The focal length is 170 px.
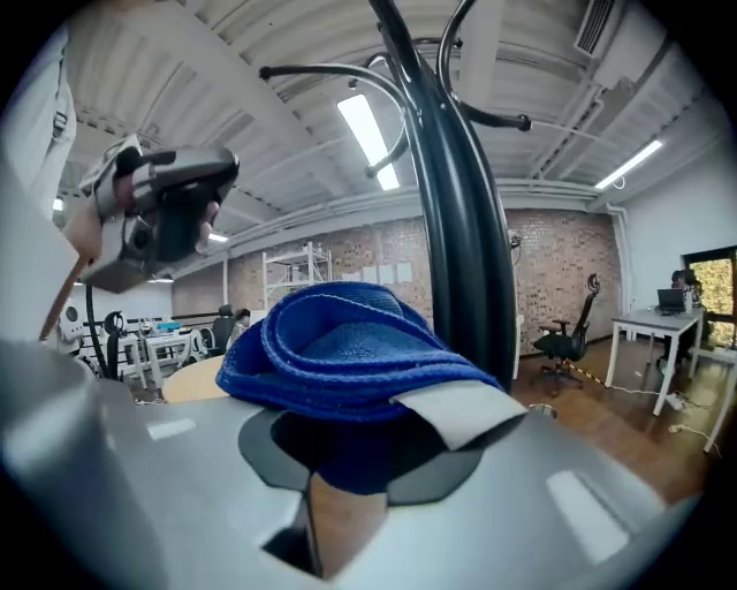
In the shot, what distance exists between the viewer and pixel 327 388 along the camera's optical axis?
2.78 inches

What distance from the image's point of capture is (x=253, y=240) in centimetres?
331.6

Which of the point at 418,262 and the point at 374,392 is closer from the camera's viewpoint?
the point at 374,392

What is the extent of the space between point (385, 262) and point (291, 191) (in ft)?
6.04

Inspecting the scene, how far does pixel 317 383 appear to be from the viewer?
0.07 metres

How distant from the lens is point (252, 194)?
2248 mm

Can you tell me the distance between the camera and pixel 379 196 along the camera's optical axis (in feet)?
7.00

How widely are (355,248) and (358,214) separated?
542mm

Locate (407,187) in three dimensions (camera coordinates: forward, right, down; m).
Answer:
(1.983, 0.517, -1.326)

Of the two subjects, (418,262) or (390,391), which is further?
(418,262)

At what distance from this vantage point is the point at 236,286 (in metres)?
3.45

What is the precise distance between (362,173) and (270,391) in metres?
2.63

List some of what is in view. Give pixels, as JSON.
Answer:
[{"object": "folded cloth", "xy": [340, 353]}, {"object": "pole", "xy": [468, 254]}]

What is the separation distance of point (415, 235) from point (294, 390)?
8.454ft

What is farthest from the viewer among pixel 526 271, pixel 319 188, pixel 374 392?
pixel 319 188

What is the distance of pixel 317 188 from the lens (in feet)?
7.96

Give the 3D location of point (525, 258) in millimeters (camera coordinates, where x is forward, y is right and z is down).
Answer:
(1916, 2233, -466)

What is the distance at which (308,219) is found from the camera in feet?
8.72
